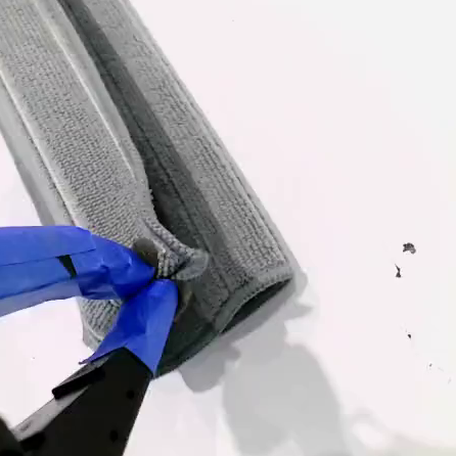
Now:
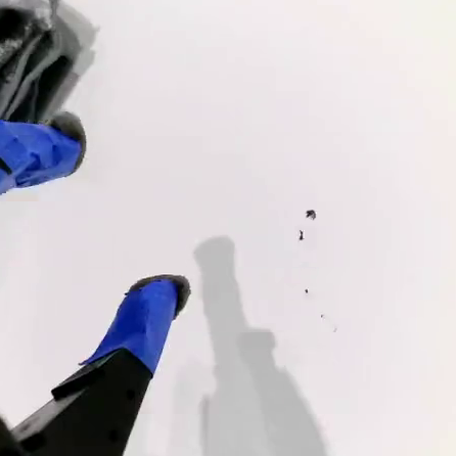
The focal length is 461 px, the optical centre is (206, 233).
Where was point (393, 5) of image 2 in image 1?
out of view
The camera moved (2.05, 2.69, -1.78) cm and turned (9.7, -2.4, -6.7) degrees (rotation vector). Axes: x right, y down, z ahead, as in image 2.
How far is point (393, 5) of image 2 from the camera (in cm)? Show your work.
In image 1: out of view, so can't triangulate
Depth by eye ≈ 15.0 cm
